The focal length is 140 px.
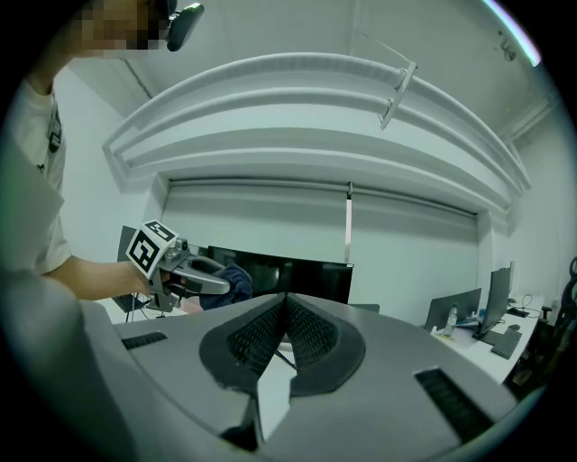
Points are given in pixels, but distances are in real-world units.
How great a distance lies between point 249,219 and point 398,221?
3.922 ft

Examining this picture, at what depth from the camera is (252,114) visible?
0.726 metres

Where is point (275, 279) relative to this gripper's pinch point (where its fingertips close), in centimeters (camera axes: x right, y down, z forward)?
(-4.1, 15.4, 41.8)

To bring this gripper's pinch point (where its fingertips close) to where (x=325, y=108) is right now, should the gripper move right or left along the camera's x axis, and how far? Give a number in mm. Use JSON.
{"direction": "right", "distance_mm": 236}

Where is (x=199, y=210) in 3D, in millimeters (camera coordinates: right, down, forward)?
(-795, -154, 1109)

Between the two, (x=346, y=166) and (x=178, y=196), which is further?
(x=178, y=196)

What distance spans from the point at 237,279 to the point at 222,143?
1.162 m

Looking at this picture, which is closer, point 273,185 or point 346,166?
point 346,166

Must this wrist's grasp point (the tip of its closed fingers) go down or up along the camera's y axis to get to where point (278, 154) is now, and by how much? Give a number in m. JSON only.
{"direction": "up", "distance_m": 0.562}

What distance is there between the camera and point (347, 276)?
0.498m

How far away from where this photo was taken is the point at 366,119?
2.179 ft

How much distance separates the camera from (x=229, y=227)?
1.044 metres

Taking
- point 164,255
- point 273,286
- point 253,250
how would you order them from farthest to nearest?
1. point 253,250
2. point 273,286
3. point 164,255

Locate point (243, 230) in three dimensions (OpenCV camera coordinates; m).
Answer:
(-0.336, 0.022, 1.027)

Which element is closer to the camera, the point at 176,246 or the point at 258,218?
the point at 176,246

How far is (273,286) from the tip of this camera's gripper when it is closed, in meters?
0.455

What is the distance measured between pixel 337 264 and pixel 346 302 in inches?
6.44

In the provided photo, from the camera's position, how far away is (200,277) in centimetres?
19.8

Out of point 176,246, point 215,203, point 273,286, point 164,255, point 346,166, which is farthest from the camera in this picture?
point 215,203

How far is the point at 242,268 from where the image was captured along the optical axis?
0.542 m

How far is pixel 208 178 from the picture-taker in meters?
1.125

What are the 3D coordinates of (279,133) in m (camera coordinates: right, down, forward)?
(-0.058, -0.665, 0.854)

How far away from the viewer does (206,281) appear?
0.199 metres

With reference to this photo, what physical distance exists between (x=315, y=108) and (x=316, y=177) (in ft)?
1.541

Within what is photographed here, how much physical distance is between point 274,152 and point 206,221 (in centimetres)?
79.6

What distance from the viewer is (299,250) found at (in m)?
0.957

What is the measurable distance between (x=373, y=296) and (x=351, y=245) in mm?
418
